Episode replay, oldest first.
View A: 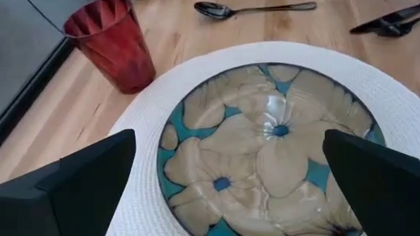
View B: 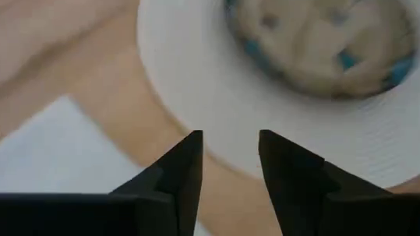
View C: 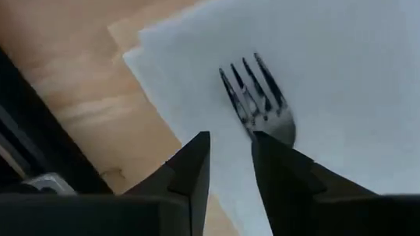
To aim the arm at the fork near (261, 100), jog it 0.7 inches to the right and 0.4 inches up.
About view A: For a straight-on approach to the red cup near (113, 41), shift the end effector 5.0 inches to the left and 0.6 inches up.
